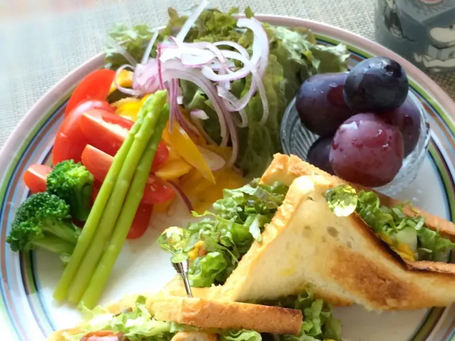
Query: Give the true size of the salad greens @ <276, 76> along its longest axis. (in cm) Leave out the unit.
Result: 13.3
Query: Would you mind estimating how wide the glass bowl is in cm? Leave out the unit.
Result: 7.9
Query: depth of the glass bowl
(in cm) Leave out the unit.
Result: 47.5
